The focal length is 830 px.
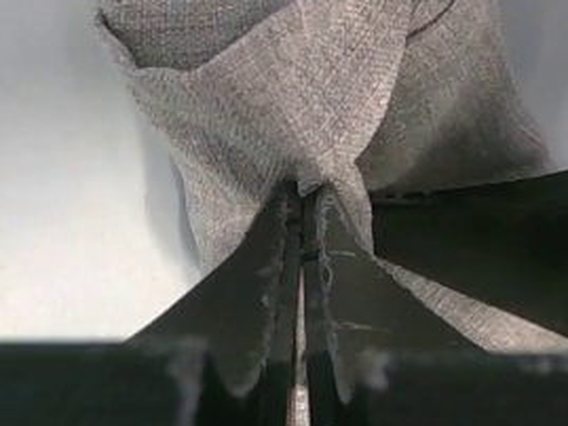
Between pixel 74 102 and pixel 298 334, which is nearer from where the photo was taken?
pixel 298 334

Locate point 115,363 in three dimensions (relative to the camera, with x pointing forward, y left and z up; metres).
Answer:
(0.035, 0.007, -0.006)

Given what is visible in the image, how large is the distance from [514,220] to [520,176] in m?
0.030

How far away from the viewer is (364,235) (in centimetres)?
15.2

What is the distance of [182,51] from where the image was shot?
13.8cm

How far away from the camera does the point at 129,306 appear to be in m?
0.191

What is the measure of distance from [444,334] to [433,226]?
86 mm

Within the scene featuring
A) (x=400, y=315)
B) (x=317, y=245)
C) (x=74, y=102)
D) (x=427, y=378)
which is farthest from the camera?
(x=74, y=102)

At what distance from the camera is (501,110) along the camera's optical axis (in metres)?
0.177

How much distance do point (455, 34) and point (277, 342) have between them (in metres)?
0.092

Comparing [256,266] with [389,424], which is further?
[256,266]

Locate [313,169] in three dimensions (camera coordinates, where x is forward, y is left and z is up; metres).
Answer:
(0.139, -0.005, 0.008)

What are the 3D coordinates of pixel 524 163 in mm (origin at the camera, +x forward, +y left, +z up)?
(191, -56, 12)

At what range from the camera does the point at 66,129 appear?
159 mm

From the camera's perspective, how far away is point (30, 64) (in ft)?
0.486

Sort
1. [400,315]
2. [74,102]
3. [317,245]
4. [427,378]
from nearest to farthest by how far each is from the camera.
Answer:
[427,378], [400,315], [317,245], [74,102]

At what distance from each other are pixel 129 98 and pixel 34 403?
0.131 m

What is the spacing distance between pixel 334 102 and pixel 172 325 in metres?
0.061

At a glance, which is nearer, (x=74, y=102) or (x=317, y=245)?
(x=317, y=245)

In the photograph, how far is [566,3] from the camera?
0.197 meters

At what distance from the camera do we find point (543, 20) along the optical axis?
19.7cm

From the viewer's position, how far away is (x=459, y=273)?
0.579ft

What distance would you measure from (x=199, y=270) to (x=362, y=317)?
10.8 cm
